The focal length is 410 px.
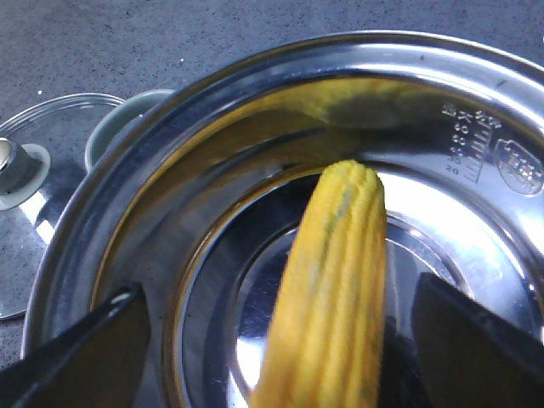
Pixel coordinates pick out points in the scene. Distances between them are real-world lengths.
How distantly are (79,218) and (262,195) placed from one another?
0.338 feet

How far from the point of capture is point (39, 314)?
0.16 m

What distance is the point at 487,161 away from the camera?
7.57 inches

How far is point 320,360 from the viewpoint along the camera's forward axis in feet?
0.41

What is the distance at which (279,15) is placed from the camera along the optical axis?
44.5 cm

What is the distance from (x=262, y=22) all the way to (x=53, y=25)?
0.942 feet

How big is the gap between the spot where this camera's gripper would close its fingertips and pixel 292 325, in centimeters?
2.0

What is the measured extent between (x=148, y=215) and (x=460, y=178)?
0.509 feet

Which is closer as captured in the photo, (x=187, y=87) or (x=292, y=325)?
(x=292, y=325)

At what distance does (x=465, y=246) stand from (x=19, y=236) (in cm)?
34.6

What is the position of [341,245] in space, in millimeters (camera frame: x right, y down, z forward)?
(24, 18, 153)

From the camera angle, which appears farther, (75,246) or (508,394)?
(75,246)

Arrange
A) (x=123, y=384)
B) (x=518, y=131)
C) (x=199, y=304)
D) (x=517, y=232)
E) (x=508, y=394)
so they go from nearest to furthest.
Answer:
(x=508, y=394) < (x=123, y=384) < (x=518, y=131) < (x=517, y=232) < (x=199, y=304)

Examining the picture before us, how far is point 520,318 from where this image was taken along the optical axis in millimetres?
187

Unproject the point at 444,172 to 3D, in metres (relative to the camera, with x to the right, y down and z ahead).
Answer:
(0.088, -0.012, 0.216)

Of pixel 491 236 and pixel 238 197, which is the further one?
pixel 238 197

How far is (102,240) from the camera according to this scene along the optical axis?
0.586 ft

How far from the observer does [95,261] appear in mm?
175

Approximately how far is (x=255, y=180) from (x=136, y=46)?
31.1 centimetres

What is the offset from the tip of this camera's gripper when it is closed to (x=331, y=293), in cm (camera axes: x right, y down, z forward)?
(1.8, 0.1, 2.3)

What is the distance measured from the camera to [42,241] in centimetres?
34.9

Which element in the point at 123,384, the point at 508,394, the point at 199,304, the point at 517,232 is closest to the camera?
the point at 508,394

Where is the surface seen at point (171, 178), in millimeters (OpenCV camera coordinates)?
(-51, -8, 206)

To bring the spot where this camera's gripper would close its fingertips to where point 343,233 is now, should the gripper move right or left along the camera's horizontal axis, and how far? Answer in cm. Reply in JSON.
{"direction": "right", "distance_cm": 2.5}

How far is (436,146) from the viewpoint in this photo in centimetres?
21.1

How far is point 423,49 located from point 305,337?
13.6cm

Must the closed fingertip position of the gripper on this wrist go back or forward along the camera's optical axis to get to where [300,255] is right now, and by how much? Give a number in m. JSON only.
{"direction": "forward", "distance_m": 0.037}
